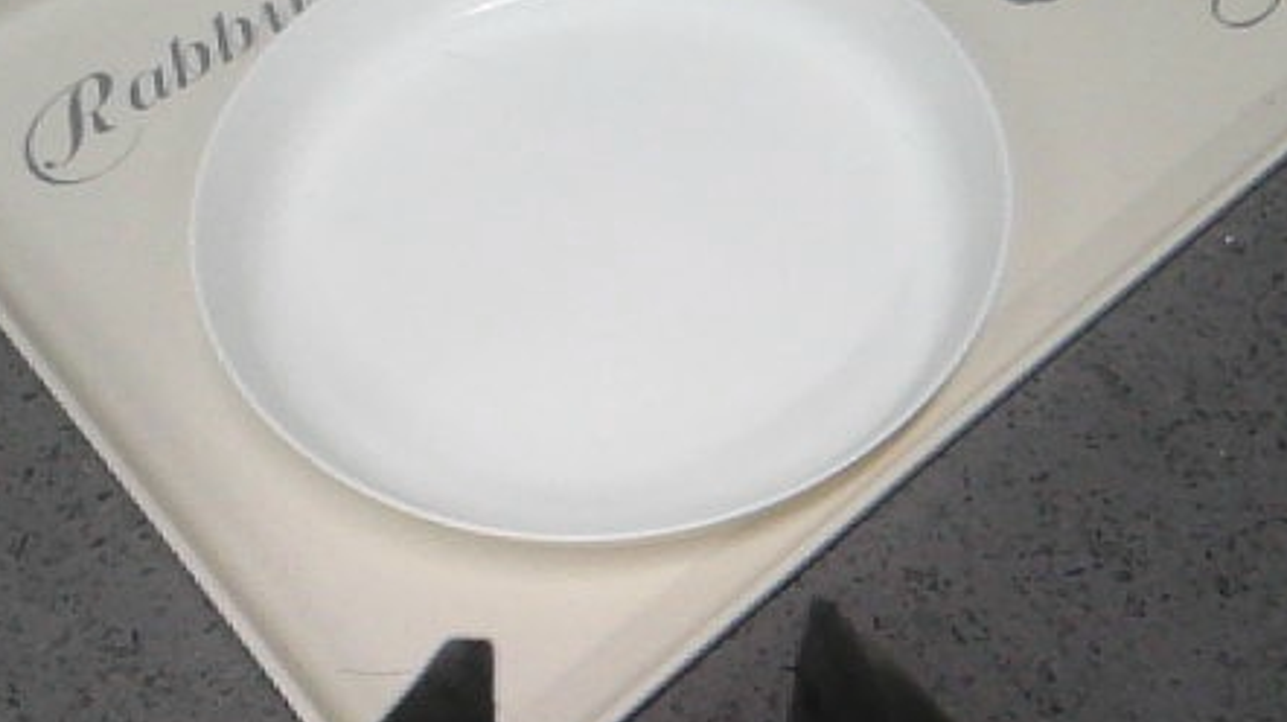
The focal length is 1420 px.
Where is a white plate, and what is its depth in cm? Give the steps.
Location: (607, 213)
Edges: (193, 221), (1006, 221)
Size in pixels = 1006 - 193 = 813 px
Actual size ≈ 18.2 cm
Depth = focal length × actual size / size in pixels = 1420 × 18.2 / 813 = 31.8 cm
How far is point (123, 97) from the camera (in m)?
0.370
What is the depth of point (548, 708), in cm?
27.9
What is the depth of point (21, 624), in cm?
29.7
